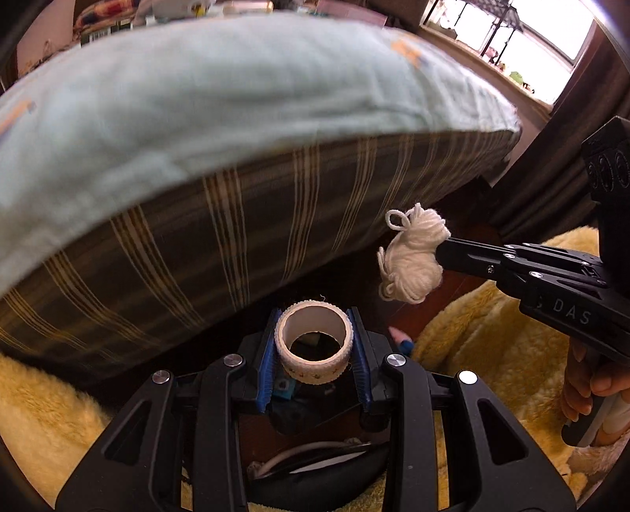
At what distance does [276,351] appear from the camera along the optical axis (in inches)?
3.76

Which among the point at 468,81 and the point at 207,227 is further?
the point at 468,81

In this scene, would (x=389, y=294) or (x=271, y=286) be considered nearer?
(x=389, y=294)

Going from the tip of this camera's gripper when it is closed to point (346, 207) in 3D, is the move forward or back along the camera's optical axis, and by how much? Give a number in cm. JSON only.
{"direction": "forward", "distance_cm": 2.3}

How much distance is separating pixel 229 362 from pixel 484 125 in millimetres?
331

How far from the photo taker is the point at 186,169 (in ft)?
0.248

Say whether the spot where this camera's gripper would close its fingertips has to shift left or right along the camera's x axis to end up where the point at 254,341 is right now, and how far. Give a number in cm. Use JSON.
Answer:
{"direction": "left", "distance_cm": 2.4}

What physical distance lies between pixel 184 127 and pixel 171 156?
1.2 cm

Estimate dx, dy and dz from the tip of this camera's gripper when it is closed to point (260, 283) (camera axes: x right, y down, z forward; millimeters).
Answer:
(-39, -14, 38)

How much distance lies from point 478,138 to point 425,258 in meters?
0.203

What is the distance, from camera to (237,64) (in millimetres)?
72

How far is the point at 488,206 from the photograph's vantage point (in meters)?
0.970

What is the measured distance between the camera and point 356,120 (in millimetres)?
109

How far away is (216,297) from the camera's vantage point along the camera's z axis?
0.477 feet

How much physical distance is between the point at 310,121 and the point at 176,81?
0.060 metres

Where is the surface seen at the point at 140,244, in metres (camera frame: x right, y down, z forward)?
(-0.070, -0.004, 0.079)

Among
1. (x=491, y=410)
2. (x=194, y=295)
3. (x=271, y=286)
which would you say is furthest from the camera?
(x=271, y=286)

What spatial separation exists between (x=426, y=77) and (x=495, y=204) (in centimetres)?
112.6

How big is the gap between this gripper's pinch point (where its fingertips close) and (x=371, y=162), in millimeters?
95

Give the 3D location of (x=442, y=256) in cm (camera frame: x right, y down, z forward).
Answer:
(7.7, 0.1, 13.3)

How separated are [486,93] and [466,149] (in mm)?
167

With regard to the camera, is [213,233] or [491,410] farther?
[213,233]

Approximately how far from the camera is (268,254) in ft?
0.467

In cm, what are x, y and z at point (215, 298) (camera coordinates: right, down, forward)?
(-6.5, 2.9, 14.6)

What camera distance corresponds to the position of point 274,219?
0.394 ft

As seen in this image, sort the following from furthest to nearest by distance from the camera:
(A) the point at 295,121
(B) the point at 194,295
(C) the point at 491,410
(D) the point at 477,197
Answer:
(D) the point at 477,197 → (B) the point at 194,295 → (A) the point at 295,121 → (C) the point at 491,410

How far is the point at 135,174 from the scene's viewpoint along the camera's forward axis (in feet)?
0.211
